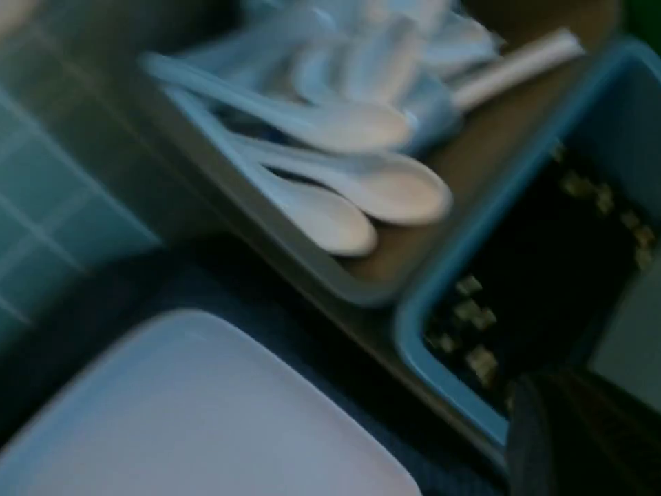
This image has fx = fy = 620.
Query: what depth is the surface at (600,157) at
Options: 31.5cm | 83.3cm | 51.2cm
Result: 51.2cm
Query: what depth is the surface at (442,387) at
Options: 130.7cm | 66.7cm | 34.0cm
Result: 34.0cm
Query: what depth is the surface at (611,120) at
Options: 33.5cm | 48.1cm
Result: 48.1cm
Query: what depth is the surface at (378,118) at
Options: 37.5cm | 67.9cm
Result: 37.5cm
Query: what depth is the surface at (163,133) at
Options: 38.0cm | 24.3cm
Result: 38.0cm
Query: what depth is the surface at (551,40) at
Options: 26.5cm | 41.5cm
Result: 41.5cm
